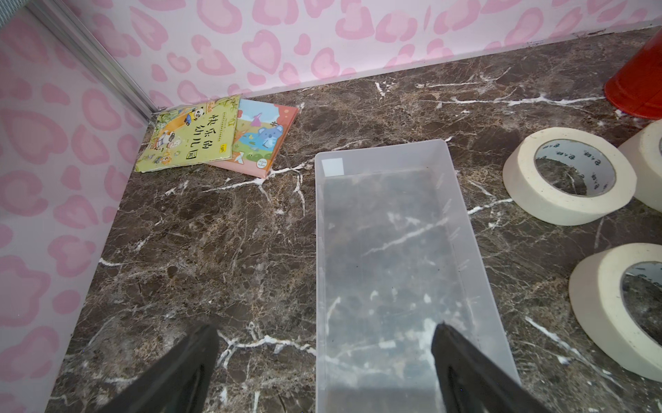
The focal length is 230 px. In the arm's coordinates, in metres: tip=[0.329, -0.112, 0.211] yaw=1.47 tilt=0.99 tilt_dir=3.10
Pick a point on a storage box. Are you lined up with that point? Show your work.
Storage box: pixel (381, 152)
Spot straight below the gripper: (339, 342)
Offset right in the picture ≈ 0.066 m
Offset up in the picture ≈ 0.210 m
Picture right, in the arm's axes = (cos(yaw), sin(yaw)) = (cos(1.47), sin(1.47)) = (0.101, 0.995)
Picture up, in the arm's axes = (-sin(yaw), cos(yaw)) = (-0.995, 0.101)
Move = offset right × picture right + offset up × picture up = 0.066 × (0.101, 0.995) + 0.210 × (-0.995, 0.101) = (-0.202, 0.087) m
Goal = tip + move = (0.329, -0.112) + (-0.202, 0.087) = (0.127, -0.025) m
Distance to move = √((-0.202)² + 0.087²) = 0.220 m
Lined up (within 0.02 m)? 0.220 ≥ 0.02, so no
